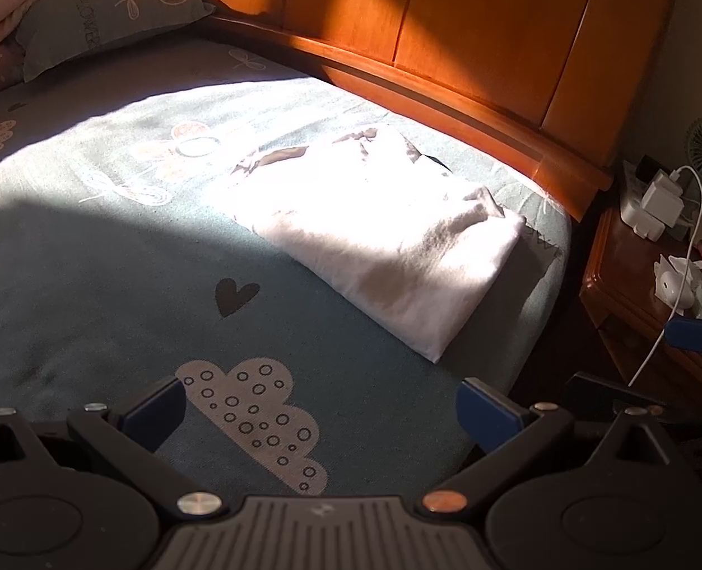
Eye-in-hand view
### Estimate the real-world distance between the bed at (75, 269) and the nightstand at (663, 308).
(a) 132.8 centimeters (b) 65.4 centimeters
(b) 65.4 centimeters

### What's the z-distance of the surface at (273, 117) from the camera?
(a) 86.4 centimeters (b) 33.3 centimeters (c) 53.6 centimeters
(c) 53.6 centimeters

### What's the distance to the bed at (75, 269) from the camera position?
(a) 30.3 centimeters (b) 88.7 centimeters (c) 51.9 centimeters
(a) 30.3 centimeters

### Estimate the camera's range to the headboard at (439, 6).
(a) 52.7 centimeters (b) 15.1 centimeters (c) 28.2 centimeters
(a) 52.7 centimeters

